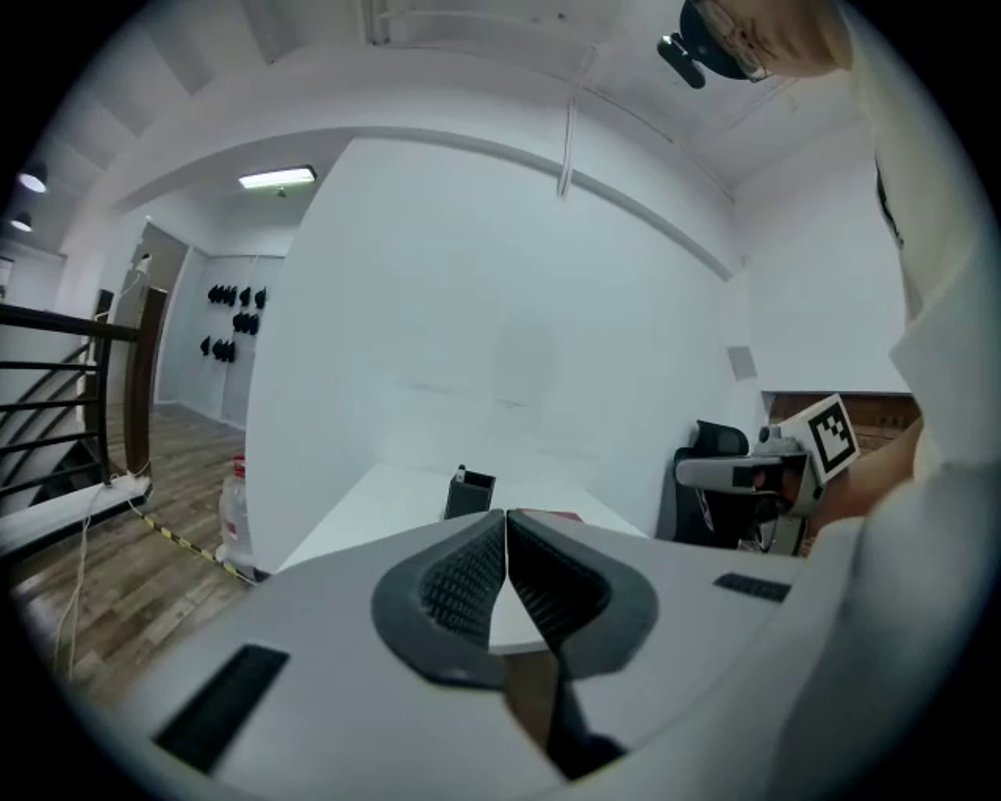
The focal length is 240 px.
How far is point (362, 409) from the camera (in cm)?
71.7
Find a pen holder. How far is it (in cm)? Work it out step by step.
Pixel: (466, 493)
Opposite edges: (449, 491), (491, 499)
Apparent size = sqrt((491 - 449)**2 + (499 - 491)**2) = 43 px
Actual size ~ 8.6 cm
Distance from the camera = focal length * actual size / apparent size = 240 * 8.6 / 43 = 48.0 cm
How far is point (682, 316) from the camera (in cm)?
99.5
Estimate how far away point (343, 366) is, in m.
0.700
